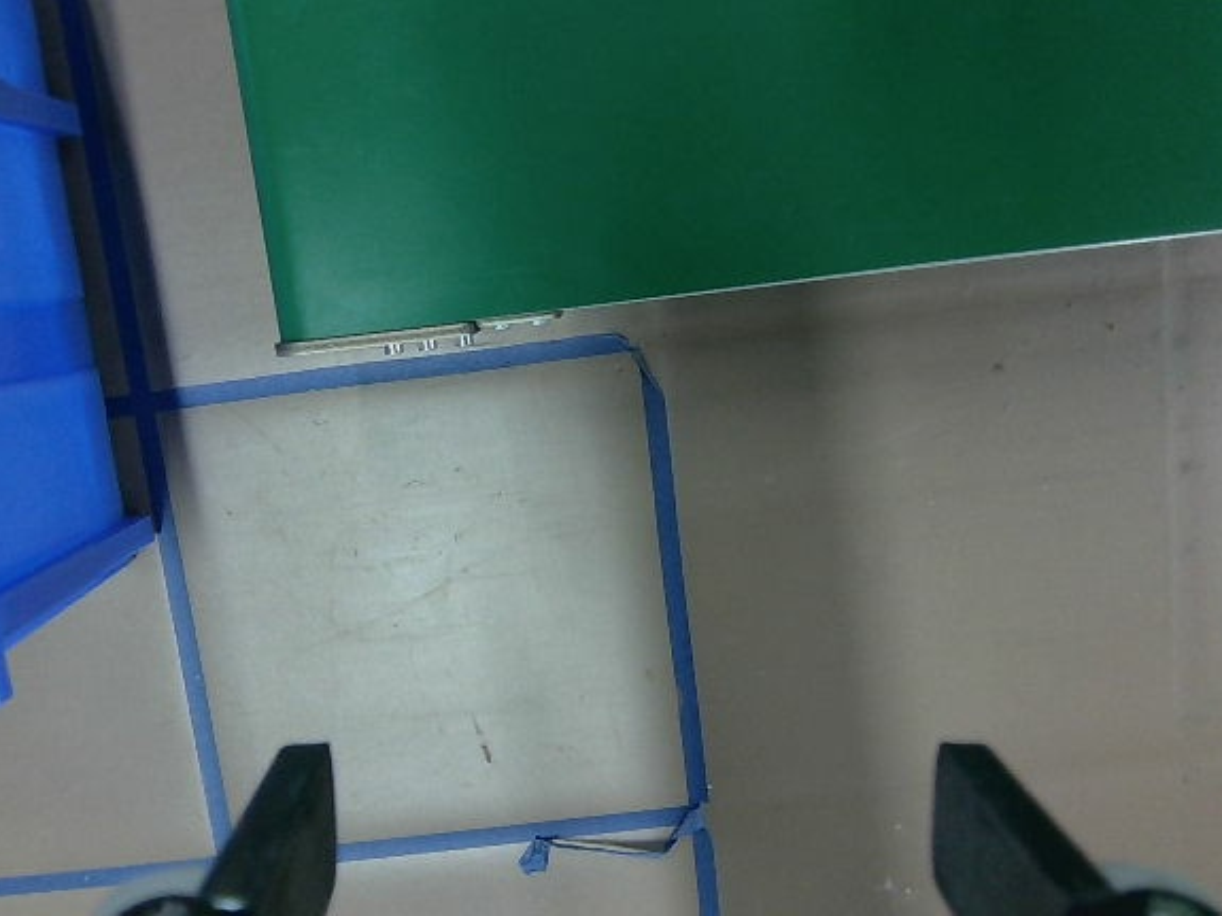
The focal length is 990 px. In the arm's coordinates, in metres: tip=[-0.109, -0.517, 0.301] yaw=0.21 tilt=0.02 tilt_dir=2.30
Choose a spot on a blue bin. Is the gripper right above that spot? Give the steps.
Blue bin: pixel (5, 523)
Going straight down, the gripper lands at: (604, 468)
Offset right in the image ≈ -0.227 m
Offset up in the image ≈ -0.002 m
Image right, in the arm's axes = (cos(yaw), sin(yaw)) = (cos(0.21), sin(0.21)) = (0.978, 0.208)
Image up, in the arm's axes = (-sin(yaw), cos(yaw)) = (-0.208, 0.978)
Move = offset right * image right + offset up * image up = -0.227 * (0.978, 0.208) + (-0.002) * (-0.208, 0.978) = (-0.222, -0.049) m
Goal = tip + move = (-0.109, -0.517) + (-0.222, -0.049) = (-0.331, -0.566) m
Distance to move = sqrt((-0.222)^2 + (-0.049)^2) = 0.227 m
Lined up (within 0.02 m)? 0.227 >= 0.02, so no
